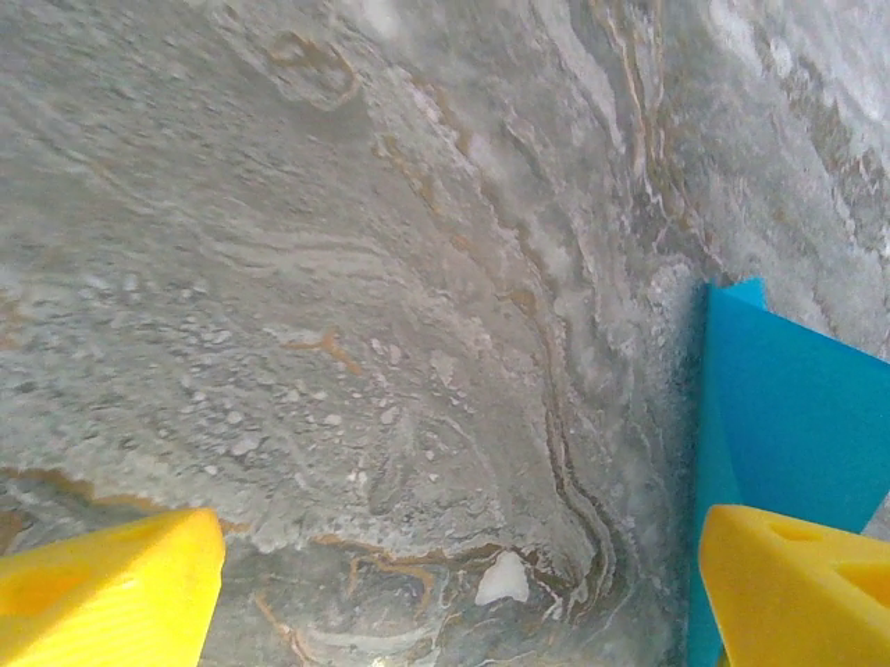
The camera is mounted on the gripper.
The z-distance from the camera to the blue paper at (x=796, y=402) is 18.8 centimetres.
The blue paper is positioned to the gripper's right.
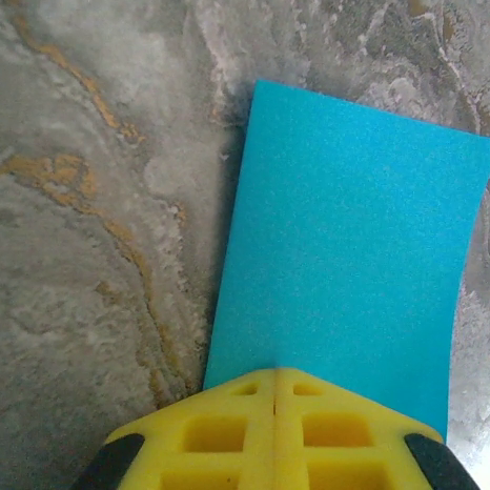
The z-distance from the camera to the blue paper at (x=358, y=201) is 8.3 centimetres.
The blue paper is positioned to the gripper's right.
